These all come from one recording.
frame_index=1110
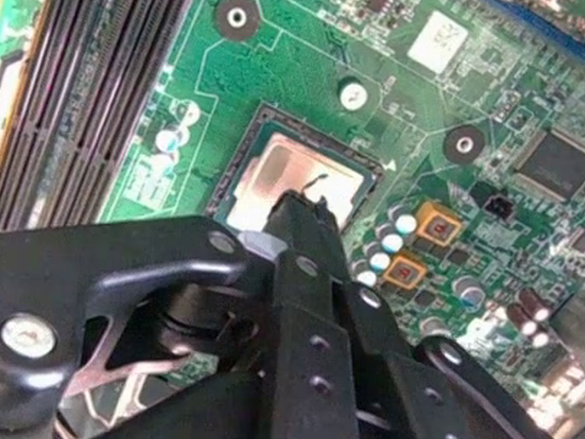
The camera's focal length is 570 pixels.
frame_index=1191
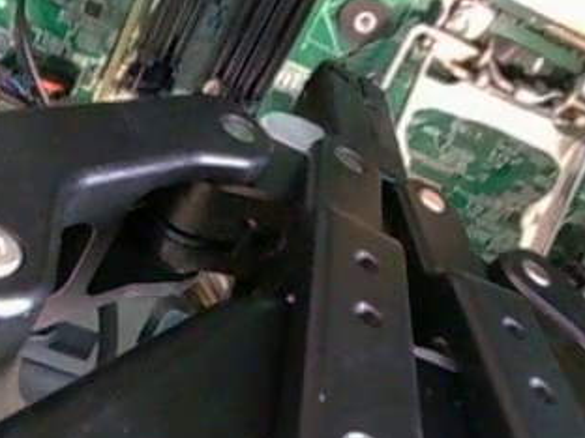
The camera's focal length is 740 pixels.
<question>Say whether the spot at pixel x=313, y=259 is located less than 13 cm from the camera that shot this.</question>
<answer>yes</answer>
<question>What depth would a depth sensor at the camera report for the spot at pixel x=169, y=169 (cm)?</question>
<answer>About 10.0 cm from the camera.</answer>
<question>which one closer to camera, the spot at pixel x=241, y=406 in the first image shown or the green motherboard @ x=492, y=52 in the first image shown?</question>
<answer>The spot at pixel x=241, y=406 in the first image shown is nearer.</answer>
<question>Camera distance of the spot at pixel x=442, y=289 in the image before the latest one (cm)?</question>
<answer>Depth: 19.7 cm.</answer>
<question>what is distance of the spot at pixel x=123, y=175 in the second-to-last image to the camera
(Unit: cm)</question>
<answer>I'd estimate 17.4 cm.</answer>
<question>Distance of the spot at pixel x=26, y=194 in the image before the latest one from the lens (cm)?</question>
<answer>Depth: 16.9 cm.</answer>
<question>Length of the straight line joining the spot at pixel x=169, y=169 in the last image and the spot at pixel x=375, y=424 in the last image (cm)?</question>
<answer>4.6 cm or so.</answer>
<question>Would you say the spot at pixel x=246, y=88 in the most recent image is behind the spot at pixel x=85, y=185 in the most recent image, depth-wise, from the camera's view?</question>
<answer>yes</answer>
